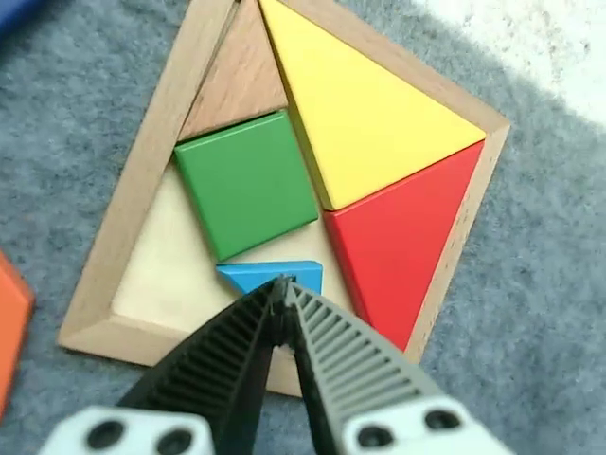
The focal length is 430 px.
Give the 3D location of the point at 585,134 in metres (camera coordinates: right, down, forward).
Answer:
(0.128, -0.042, 0.194)

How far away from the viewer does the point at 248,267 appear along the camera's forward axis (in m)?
0.136

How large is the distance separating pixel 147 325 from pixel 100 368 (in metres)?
0.019

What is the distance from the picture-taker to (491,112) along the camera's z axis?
0.161 meters

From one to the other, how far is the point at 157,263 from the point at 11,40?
0.069m

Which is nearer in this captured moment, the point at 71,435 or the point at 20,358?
the point at 71,435

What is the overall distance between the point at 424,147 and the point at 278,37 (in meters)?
0.062

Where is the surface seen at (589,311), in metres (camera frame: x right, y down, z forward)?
(0.141, 0.041, 0.211)

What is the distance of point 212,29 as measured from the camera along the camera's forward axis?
4.73 inches

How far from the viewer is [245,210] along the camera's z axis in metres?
0.129

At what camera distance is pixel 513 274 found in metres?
0.187

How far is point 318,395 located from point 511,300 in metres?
0.136

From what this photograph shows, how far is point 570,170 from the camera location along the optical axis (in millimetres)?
193

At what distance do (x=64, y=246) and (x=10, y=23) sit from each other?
0.192ft

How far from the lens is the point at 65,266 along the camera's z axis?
0.396 ft

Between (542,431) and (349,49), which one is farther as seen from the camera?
(542,431)

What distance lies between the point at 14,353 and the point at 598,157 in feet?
0.786

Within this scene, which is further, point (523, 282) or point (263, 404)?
point (523, 282)

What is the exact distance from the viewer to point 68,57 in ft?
0.377

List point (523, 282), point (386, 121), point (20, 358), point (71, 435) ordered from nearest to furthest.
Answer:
1. point (71, 435)
2. point (20, 358)
3. point (386, 121)
4. point (523, 282)

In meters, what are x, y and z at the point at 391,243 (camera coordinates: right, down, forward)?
(0.031, 0.005, 0.149)

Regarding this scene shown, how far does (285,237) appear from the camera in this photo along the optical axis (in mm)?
143

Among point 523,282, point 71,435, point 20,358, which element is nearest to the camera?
point 71,435
